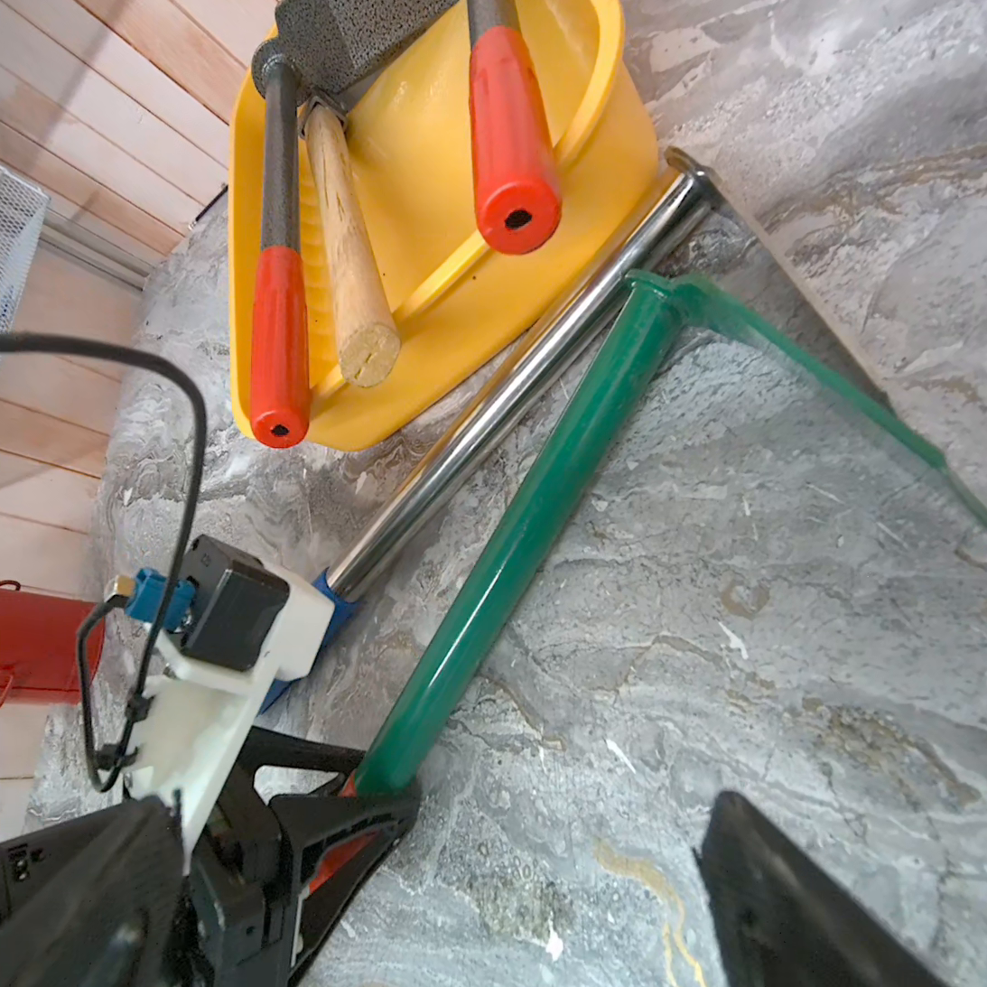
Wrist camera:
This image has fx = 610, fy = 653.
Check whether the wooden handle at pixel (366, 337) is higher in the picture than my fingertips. yes
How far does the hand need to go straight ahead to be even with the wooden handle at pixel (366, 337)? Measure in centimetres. 16.2 centimetres
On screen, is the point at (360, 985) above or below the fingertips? below
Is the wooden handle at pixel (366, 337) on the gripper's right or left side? left
